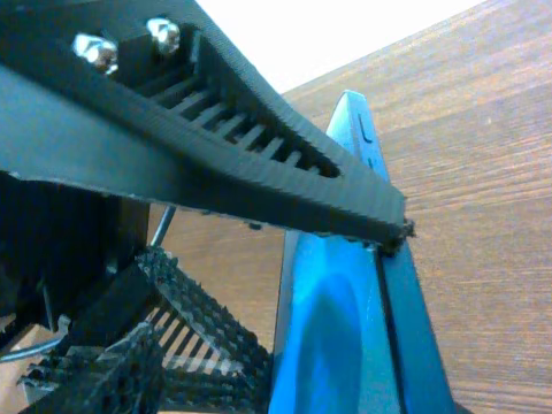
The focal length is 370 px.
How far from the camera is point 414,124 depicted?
0.384m

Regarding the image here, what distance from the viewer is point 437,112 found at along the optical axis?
0.375 meters

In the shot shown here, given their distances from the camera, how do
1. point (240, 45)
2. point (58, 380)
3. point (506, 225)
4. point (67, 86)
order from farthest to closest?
point (240, 45)
point (506, 225)
point (58, 380)
point (67, 86)

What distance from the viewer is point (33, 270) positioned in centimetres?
9.7

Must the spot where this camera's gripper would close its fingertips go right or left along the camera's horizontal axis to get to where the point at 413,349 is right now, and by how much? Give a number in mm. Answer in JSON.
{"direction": "right", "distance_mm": 26}

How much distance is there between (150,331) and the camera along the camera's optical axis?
0.090 metres

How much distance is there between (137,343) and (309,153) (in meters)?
0.056

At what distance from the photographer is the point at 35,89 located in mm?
47

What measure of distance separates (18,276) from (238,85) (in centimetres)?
7.3

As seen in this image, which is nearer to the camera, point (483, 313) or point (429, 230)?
point (483, 313)

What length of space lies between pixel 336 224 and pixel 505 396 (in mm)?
238

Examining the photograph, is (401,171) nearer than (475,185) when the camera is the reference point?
No

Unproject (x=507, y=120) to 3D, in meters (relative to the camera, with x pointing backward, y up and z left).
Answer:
(-0.325, 0.073, -0.195)

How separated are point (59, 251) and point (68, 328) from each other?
0.033 metres

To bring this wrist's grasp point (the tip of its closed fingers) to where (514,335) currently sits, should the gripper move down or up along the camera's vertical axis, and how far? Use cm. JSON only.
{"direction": "down", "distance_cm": 4.7}

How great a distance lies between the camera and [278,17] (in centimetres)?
46.5

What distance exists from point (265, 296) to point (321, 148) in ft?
1.088

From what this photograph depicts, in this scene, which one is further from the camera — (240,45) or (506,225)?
(240,45)

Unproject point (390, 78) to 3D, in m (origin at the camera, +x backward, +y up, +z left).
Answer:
(-0.442, 0.150, -0.133)

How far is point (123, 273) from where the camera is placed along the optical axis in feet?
0.465

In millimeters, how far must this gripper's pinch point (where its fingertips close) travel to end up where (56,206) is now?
63

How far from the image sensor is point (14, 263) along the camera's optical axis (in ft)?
0.284

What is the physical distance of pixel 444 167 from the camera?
33.8cm

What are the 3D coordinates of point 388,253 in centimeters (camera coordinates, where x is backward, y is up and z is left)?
(-6.9, -0.8, -2.0)

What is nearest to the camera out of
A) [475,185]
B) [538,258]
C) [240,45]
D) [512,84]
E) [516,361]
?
[516,361]

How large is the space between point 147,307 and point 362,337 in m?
0.099

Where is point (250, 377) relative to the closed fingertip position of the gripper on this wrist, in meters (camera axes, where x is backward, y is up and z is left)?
(-0.032, -0.023, 0.003)
